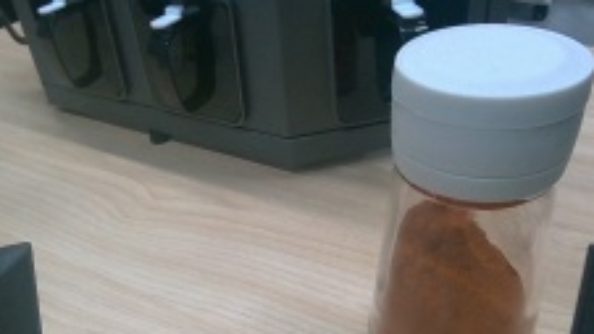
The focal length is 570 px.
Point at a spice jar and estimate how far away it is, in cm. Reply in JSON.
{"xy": [490, 80], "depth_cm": 15.6}
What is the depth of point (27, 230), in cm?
35.6
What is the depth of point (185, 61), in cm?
34.2
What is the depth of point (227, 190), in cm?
36.5
